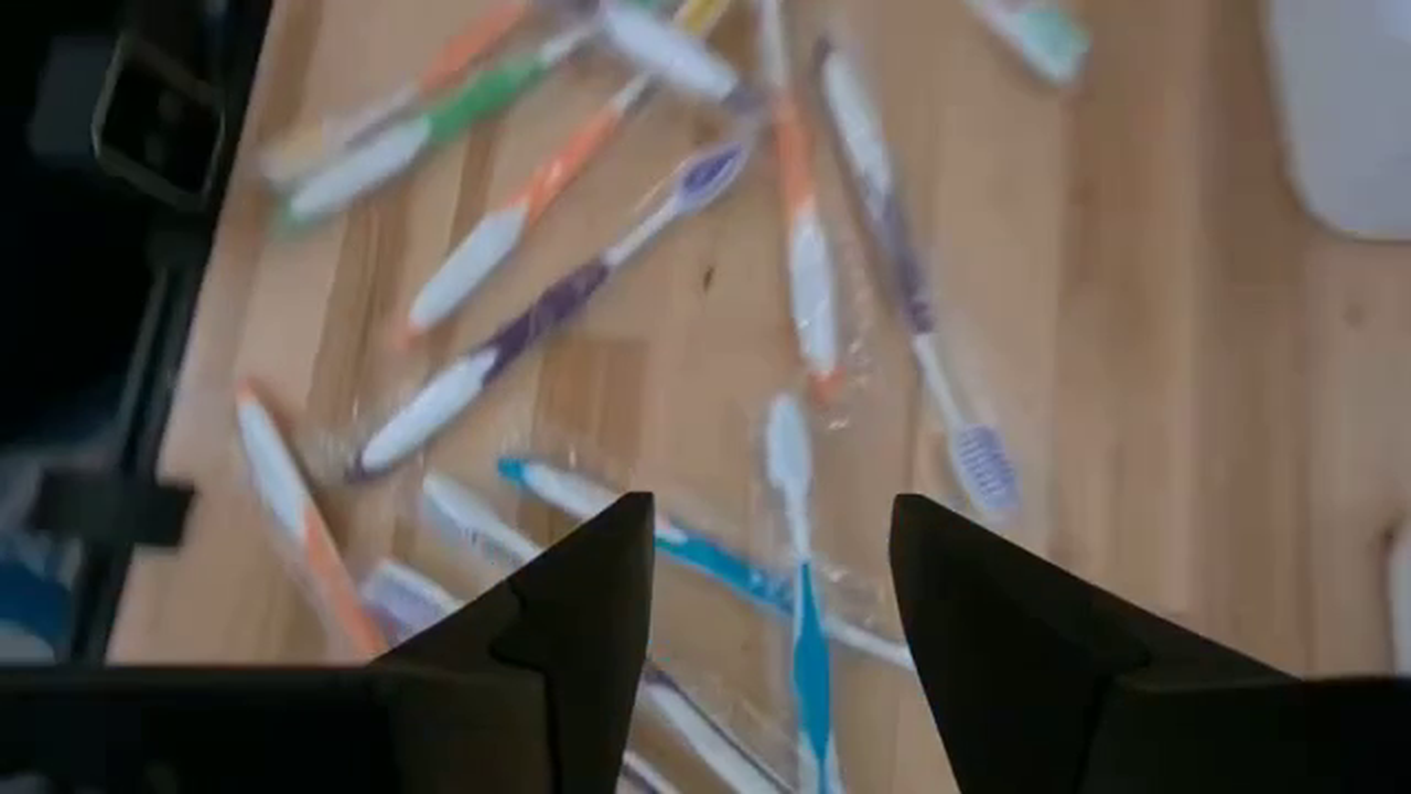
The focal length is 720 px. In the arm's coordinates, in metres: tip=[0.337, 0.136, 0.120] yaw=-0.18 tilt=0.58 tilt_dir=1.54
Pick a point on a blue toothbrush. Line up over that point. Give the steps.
Blue toothbrush: at (805, 612)
Going straight down, the gripper lands at: (776, 540)
Gap right in the picture ≈ 0.009 m
Gap up in the picture ≈ -0.023 m
Picture right, in the arm's axes = (cos(yaw), sin(yaw)) = (cos(-0.18), sin(-0.18)) = (0.984, -0.179)
Picture up, in the arm's axes = (-sin(yaw), cos(yaw)) = (0.179, 0.984)
Move = gap right × picture right + gap up × picture up = 0.009 × (0.984, -0.179) + (-0.023) × (0.179, 0.984) = (0.005, -0.024) m
New position = tip + move = (0.337, 0.136) + (0.005, -0.024) = (0.342, 0.112) m
Length of the move = √(0.005² + (-0.024)²) = 0.025 m
Already lined up (within 0.02 m)? 0.025 ≥ 0.02, so no
